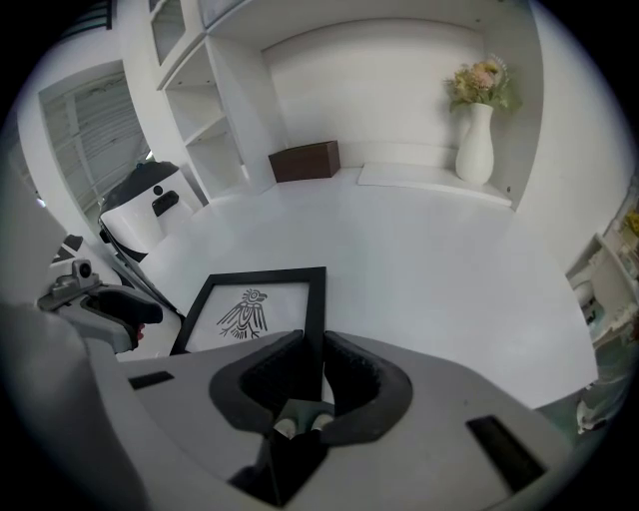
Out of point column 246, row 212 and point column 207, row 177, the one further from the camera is point column 207, row 177.
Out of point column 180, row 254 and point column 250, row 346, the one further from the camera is point column 180, row 254.
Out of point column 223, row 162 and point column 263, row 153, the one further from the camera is point column 223, row 162.
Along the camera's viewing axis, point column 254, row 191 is 0.427 m out.
